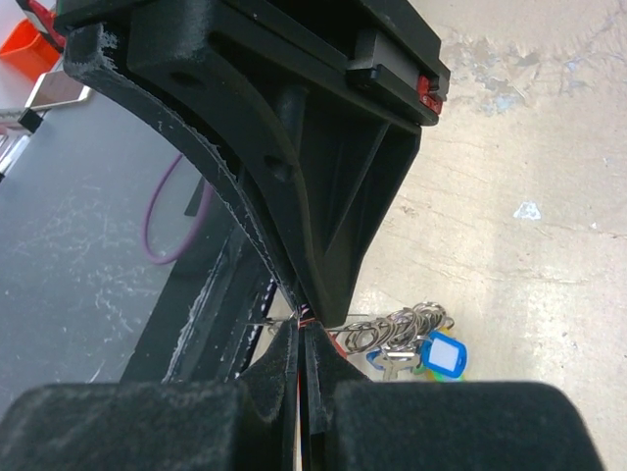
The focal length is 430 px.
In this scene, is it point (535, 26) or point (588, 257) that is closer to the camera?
point (588, 257)

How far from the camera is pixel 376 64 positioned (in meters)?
0.110

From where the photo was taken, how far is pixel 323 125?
130 millimetres

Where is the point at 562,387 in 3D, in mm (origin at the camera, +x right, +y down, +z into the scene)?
(146, 89, 248)

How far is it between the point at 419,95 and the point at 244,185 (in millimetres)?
60

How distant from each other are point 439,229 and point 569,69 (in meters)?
0.179

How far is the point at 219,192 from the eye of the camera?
13.5cm

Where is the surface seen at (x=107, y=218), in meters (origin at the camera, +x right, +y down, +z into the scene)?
(-0.234, -0.019, 0.477)

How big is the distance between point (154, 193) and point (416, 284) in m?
0.304

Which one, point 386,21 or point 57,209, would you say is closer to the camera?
point 386,21

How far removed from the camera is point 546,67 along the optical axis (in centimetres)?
36.3

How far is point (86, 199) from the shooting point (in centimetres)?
51.0

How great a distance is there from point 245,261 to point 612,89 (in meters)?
0.326

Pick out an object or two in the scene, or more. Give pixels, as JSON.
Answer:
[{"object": "blue tag", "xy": [441, 354]}]

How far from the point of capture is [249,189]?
0.129m

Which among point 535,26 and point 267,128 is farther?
point 535,26

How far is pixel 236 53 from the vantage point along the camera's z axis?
8.7 centimetres

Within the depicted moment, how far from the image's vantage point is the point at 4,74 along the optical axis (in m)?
2.208
